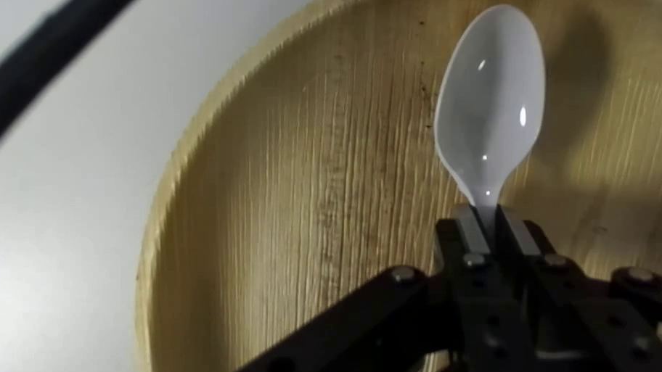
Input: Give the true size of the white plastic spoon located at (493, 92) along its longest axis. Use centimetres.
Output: 6.3 cm.
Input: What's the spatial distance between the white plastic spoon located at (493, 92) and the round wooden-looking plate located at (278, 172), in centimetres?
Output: 8.8 cm.
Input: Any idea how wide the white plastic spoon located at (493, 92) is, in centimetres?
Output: 3.6 cm.
